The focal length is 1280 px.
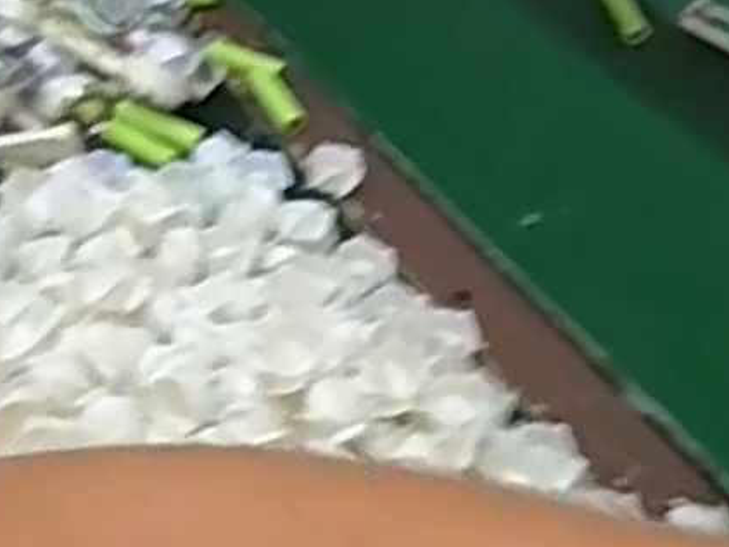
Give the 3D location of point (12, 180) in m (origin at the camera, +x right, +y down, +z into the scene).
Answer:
(-0.183, -0.048, 0.669)

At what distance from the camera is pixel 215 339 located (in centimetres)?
55.5

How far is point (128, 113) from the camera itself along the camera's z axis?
2.365ft

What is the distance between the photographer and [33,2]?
0.764 meters

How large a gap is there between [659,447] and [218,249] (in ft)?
0.748

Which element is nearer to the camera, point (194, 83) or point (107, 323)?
point (107, 323)

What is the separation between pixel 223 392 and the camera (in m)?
0.534

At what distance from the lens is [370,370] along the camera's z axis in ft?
1.790

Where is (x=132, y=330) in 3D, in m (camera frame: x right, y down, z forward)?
(-0.099, 0.024, 0.548)

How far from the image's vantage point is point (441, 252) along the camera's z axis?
67.7cm

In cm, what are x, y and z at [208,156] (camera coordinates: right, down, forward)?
(-8.7, -6.5, 71.2)

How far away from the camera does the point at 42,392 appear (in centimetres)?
51.5

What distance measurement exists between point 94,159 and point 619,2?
0.356 metres

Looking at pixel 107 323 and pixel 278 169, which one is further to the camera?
pixel 278 169

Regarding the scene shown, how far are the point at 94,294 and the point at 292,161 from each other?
0.196 meters

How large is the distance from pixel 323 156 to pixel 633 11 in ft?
0.827

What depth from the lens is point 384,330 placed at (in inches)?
22.17

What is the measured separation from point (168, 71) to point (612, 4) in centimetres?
30.2

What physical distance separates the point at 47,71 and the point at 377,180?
0.677 ft

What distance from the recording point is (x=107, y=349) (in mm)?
543
